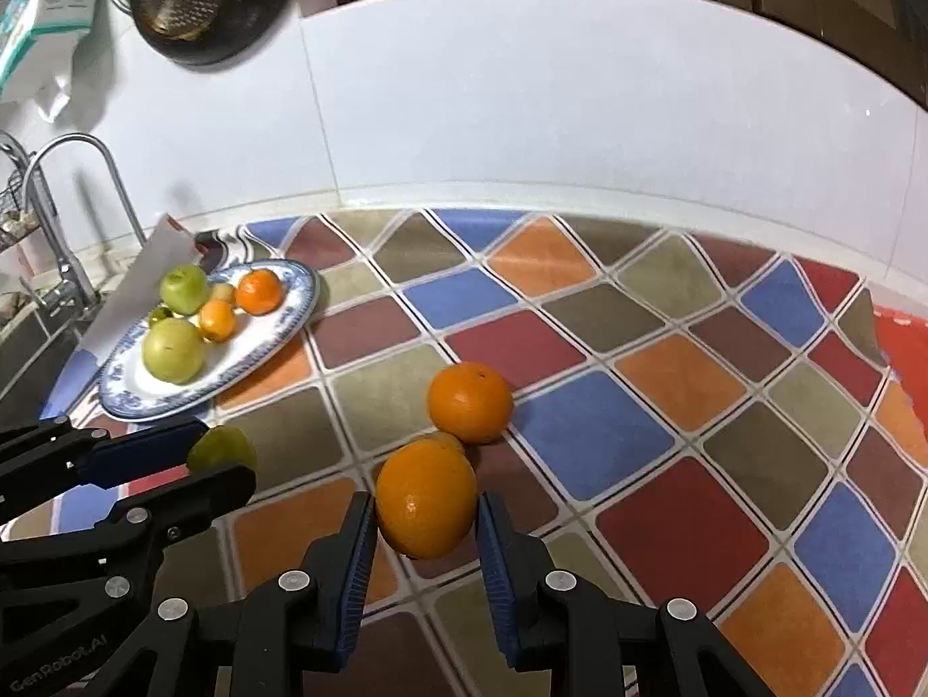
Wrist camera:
- At what distance from the camera does the blue-and-white plate near (135, 397) appear?
- roughly 26.2 centimeters
- distance the large orange near (425, 488) and the blue-and-white plate near (135, 397)
- roughly 27.3 centimeters
- Could you tell me whether the large orange near (425, 488) would fit into a gap 7 centimeters wide?
- yes
- What depth does the camera see the green apple near (183, 288) at?
- roughly 32.8 centimeters
